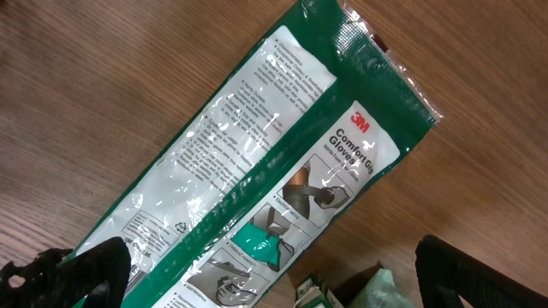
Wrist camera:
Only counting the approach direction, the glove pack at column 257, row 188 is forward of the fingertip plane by nine centimetres.
